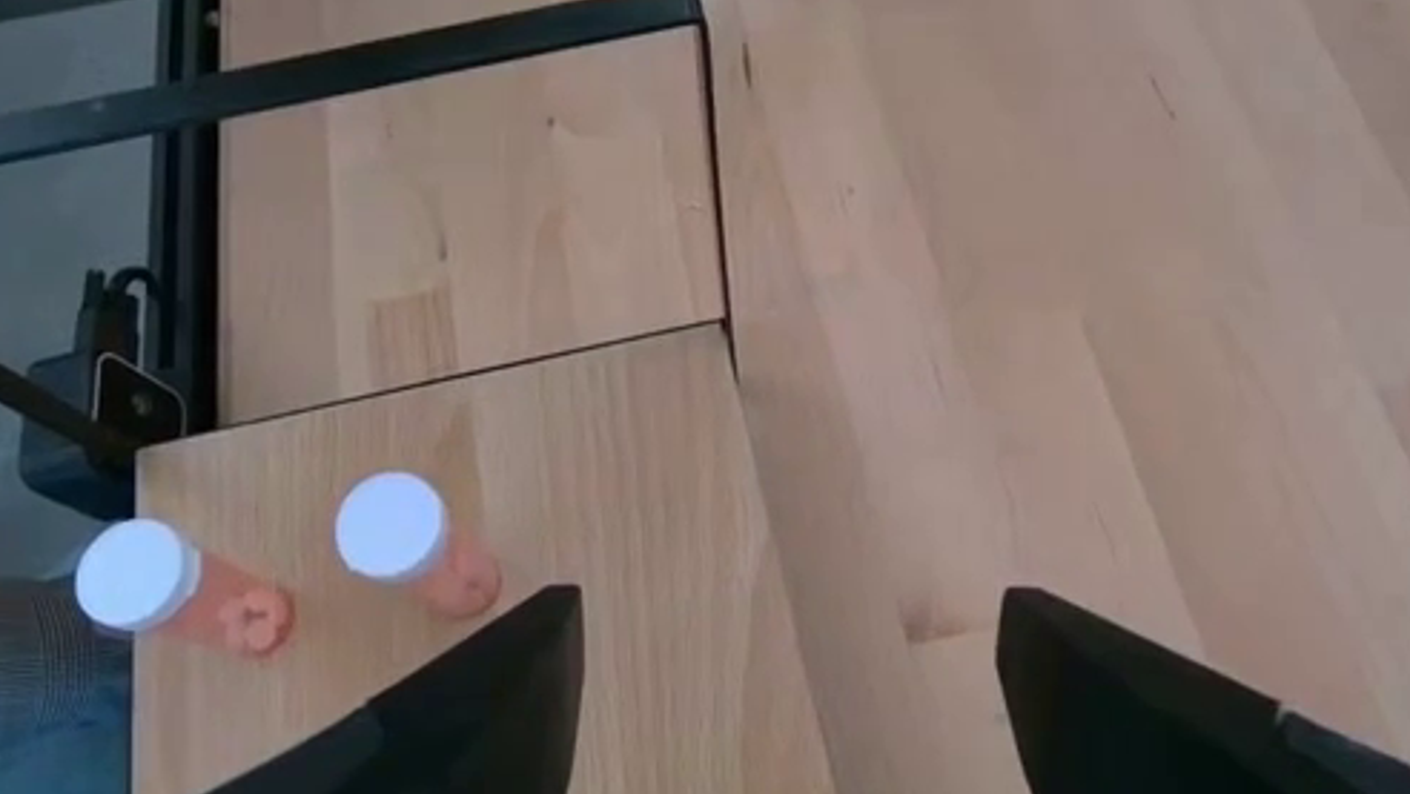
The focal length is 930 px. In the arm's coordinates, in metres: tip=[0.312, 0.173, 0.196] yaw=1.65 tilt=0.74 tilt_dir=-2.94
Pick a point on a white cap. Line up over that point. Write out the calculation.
White cap: pixel (141, 566)
Going straight down, the gripper lands at: (823, 745)
Error right in the image ≈ -0.162 m
Error up in the image ≈ 0.035 m
Image right, in the arm's axes = (cos(yaw), sin(yaw)) = (cos(1.65), sin(1.65)) = (-0.079, 0.997)
Image up, in the arm's axes = (-sin(yaw), cos(yaw)) = (-0.997, -0.079)
Move = error right × image right + error up × image up = -0.162 × (-0.079, 0.997) + 0.035 × (-0.997, -0.079) = (-0.022, -0.164) m
Goal = tip + move = (0.312, 0.173) + (-0.022, -0.164) = (0.290, 0.009) m
Length of the move = √((-0.022)² + (-0.164)²) = 0.165 m
Lined up before moving (within 0.02 m)? 0.165 ≥ 0.02, so no
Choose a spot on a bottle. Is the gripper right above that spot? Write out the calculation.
Bottle: pixel (405, 548)
Going straight down, the gripper lands at: (823, 745)
Error right in the image ≈ -0.097 m
Error up in the image ≈ 0.039 m
Image right, in the arm's axes = (cos(yaw), sin(yaw)) = (cos(1.65), sin(1.65)) = (-0.079, 0.997)
Image up, in the arm's axes = (-sin(yaw), cos(yaw)) = (-0.997, -0.079)
Move = error right × image right + error up × image up = -0.097 × (-0.079, 0.997) + 0.039 × (-0.997, -0.079) = (-0.031, -0.100) m
Goal = tip + move = (0.312, 0.173) + (-0.031, -0.100) = (0.281, 0.073) m
Length of the move = √((-0.031)² + (-0.100)²) = 0.105 m
Lined up (within 0.02 m)? 0.105 ≥ 0.02, so no
